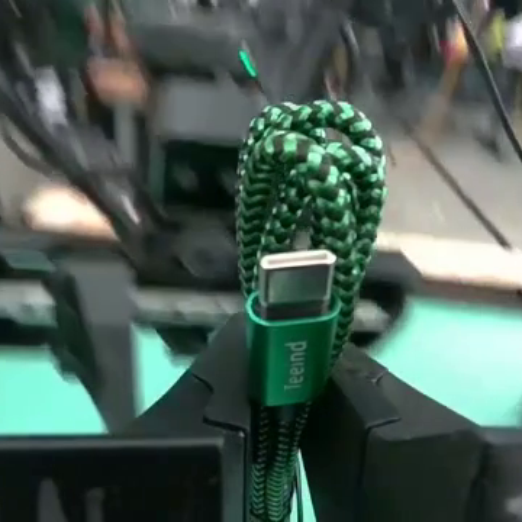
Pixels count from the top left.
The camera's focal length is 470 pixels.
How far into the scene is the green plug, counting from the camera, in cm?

6.7 cm

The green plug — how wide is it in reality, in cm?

1.3 cm

